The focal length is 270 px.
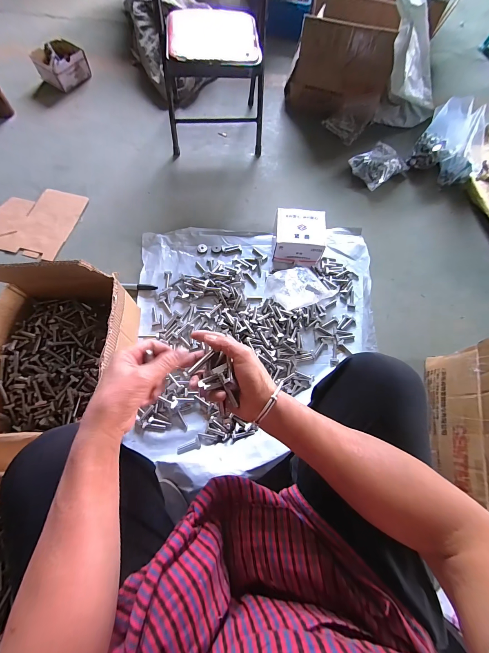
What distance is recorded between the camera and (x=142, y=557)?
29.8cm

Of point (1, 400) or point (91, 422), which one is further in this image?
point (1, 400)

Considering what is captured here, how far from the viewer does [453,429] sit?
0.583 m

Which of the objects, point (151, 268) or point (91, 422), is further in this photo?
point (151, 268)

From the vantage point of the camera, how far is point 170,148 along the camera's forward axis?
3.355 feet

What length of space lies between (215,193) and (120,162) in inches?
15.12

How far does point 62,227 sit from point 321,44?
109.3 centimetres

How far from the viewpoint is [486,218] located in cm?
92.7

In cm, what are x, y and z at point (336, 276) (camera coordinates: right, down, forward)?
(27.9, -15.0, 82.2)

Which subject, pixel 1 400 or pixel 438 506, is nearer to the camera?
pixel 438 506

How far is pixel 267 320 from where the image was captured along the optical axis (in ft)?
2.442

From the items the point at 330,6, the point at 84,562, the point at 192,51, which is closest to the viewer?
the point at 84,562

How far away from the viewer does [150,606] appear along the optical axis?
0.852 feet

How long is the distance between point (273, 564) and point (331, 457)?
0.147m

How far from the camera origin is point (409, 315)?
795 millimetres

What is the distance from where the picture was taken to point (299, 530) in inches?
12.60

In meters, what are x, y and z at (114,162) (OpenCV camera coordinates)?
(-0.482, -0.607, 1.002)

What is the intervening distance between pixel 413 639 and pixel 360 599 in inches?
2.20

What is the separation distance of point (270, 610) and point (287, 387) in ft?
1.396

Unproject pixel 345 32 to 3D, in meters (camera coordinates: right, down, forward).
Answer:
(0.342, -0.988, 0.914)

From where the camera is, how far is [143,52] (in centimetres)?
110.7

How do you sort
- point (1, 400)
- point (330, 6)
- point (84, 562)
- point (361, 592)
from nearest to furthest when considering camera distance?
point (84, 562) → point (361, 592) → point (1, 400) → point (330, 6)

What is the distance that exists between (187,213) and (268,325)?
19.23 inches
